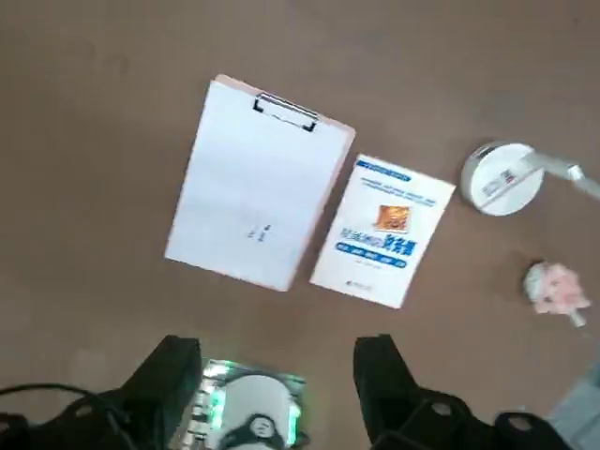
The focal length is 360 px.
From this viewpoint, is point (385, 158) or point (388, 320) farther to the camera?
point (388, 320)

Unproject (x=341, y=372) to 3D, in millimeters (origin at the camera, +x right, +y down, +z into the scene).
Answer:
(79, 294, 739)

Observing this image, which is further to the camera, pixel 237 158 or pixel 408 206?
pixel 408 206

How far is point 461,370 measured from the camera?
0.757 metres

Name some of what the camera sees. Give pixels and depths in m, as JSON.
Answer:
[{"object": "book", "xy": [382, 230], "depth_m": 0.612}]

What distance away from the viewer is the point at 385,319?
696 mm

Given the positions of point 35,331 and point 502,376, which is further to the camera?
point 502,376

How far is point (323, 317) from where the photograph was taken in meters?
0.686

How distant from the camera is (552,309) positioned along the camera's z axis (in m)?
0.626

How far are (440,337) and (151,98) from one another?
670 millimetres

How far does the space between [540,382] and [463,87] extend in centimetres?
65.8

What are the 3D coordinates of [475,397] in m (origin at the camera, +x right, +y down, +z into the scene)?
(0.379, 0.371, 0.789)

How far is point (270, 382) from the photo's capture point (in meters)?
0.717

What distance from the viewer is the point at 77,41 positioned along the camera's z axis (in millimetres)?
494

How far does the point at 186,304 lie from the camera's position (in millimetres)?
657

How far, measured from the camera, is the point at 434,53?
0.528 m

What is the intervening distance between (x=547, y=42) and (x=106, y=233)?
0.746 meters

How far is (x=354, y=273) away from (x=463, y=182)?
237 mm
